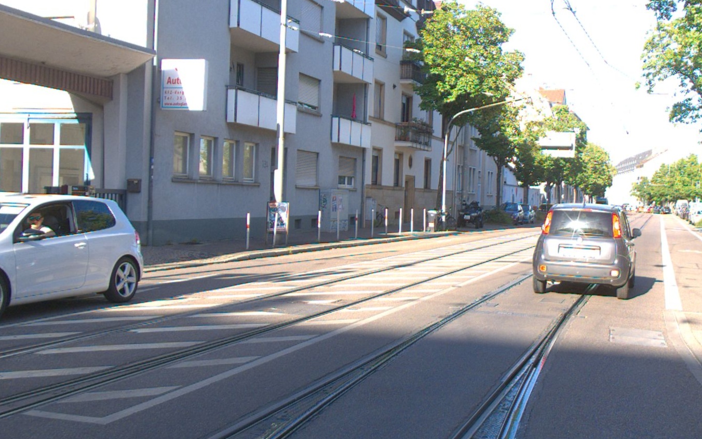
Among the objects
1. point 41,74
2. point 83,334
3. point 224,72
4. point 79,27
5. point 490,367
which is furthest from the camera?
point 224,72

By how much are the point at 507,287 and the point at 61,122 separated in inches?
564

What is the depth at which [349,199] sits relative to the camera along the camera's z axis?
35.7 meters

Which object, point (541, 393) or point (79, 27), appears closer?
point (541, 393)

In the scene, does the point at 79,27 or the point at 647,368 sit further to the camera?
the point at 79,27

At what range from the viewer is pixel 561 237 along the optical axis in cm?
1338

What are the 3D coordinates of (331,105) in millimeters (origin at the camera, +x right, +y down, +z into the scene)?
(-819, -4505, 34791)

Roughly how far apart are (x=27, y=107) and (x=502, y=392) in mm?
20446

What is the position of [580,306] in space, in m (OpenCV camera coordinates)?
(3.42, 1.24, 12.35)

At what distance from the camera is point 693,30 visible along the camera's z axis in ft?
103

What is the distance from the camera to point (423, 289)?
14239 millimetres

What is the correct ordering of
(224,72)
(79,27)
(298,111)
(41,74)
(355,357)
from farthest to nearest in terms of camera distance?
(298,111) > (224,72) > (79,27) > (41,74) > (355,357)

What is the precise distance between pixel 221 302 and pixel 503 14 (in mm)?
31033

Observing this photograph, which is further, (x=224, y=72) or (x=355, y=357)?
(x=224, y=72)

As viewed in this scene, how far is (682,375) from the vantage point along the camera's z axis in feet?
25.2

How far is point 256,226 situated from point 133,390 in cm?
2250

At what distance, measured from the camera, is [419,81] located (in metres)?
44.5

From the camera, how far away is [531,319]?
10830mm

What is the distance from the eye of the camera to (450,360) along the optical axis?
8.04 meters

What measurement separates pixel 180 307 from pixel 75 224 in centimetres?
178

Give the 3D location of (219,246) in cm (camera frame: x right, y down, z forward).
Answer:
(-363, 71, 2358)

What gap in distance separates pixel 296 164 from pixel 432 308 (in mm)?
20475

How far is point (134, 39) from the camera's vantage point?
2281cm
